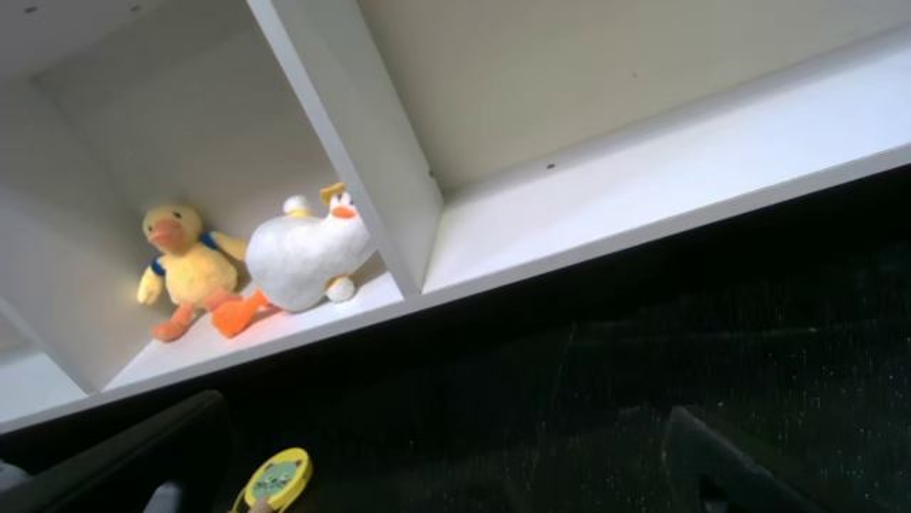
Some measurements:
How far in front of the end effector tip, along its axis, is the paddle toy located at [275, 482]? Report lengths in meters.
about 0.144 meters
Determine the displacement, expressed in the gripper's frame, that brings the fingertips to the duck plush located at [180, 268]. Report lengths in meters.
left: 0.274 meters, then down: 0.149 meters, then forward: 0.319 meters
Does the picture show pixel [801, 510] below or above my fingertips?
below
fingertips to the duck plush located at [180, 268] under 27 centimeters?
no
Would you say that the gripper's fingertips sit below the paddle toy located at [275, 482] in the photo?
no
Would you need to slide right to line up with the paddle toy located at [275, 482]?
no
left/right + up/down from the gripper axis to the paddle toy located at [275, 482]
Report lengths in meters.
left: 0.132 meters, then down: 0.227 meters
